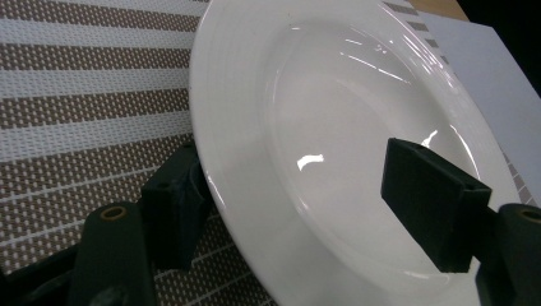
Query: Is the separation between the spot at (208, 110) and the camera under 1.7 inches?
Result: no
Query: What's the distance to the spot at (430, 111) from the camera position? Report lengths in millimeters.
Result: 195
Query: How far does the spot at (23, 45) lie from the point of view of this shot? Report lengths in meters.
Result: 0.102
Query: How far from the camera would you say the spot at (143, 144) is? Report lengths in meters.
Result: 0.109
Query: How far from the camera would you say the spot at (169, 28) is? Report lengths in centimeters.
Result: 13.8
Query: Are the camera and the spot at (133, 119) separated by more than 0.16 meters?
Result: no
